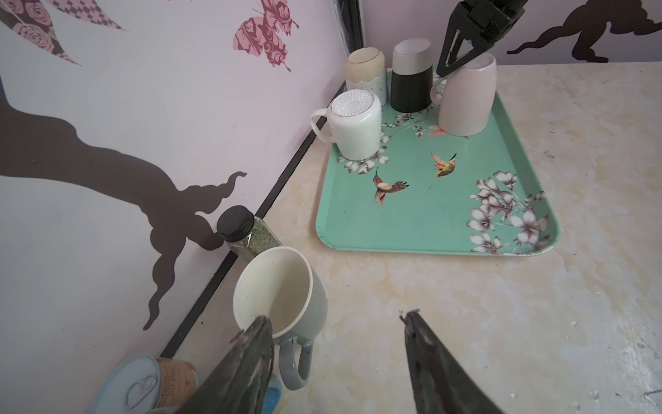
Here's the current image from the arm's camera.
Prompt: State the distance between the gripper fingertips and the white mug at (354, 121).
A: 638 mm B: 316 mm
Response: B: 316 mm

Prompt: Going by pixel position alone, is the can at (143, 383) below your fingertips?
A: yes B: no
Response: A: yes

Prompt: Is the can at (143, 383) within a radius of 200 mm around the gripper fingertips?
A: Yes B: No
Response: B: No

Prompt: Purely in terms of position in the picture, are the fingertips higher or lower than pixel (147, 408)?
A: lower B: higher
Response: B: higher

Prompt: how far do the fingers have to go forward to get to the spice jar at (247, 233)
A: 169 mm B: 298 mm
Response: A: 169 mm

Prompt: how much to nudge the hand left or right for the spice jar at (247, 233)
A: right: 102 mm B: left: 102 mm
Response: B: left: 102 mm

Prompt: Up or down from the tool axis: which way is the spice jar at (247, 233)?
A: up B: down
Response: B: down

